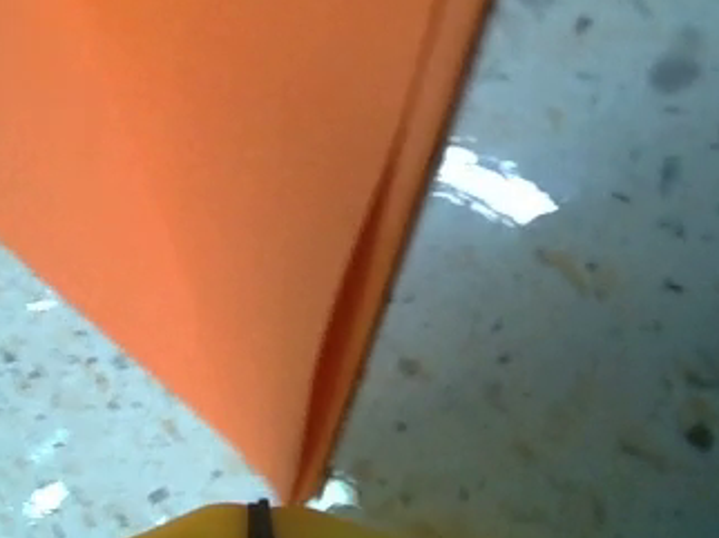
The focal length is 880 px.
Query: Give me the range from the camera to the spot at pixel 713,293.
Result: 64 mm, roughly.
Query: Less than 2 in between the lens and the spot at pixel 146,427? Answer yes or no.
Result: no
